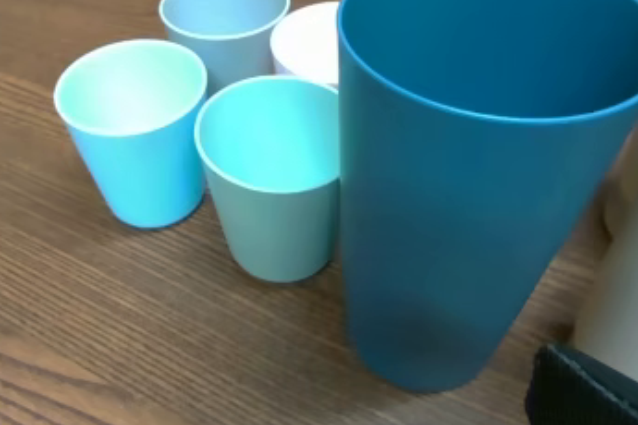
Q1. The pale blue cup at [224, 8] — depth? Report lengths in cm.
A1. The camera is 38.7 centimetres from the pale blue cup at [224, 8].

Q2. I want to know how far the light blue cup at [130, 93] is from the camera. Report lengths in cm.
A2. 33.8 centimetres, roughly.

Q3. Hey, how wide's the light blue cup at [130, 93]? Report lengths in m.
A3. Looks like 0.066 metres.

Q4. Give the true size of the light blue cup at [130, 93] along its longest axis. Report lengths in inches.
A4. That's around 4.0 inches.

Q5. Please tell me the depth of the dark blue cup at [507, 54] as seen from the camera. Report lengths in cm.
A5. Close to 21.8 centimetres.

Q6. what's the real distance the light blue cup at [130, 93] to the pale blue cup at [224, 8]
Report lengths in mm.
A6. I get 93 millimetres.

